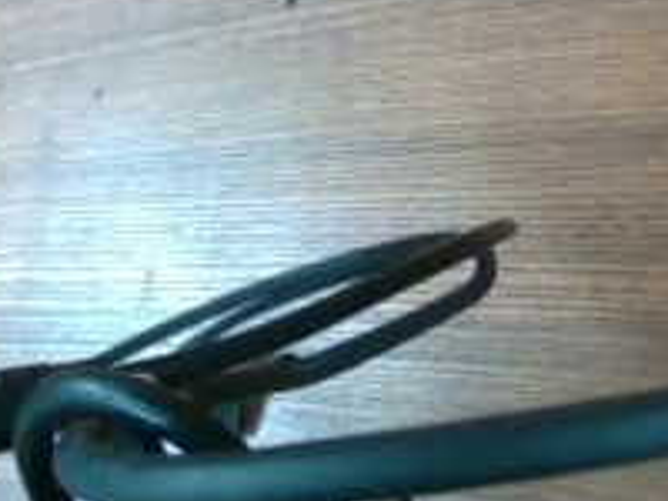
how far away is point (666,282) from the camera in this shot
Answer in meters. I'd estimate 0.303 m.
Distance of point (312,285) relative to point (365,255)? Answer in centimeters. roughly 2.1 cm
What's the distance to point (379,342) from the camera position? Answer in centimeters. Close to 32.4 cm.
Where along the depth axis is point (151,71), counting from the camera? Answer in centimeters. 42.0 cm or so.
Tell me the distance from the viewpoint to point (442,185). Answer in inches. 13.6 in or so.
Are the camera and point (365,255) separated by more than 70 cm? no
